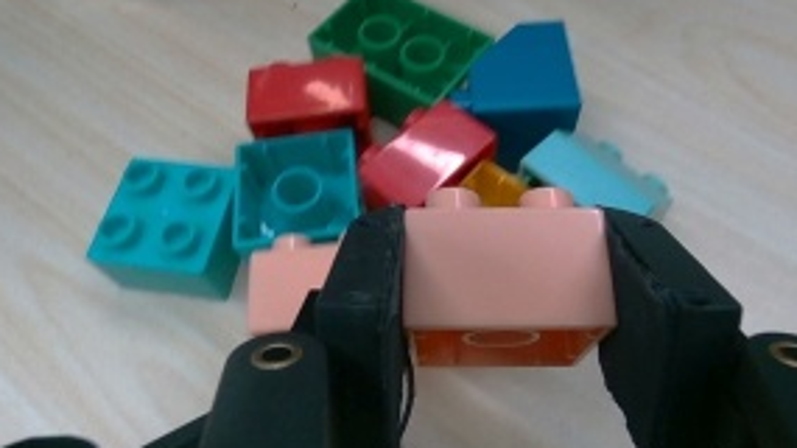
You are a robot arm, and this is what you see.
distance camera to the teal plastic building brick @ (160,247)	151 mm
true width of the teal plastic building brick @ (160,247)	31 mm
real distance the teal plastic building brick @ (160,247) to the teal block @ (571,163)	104 mm
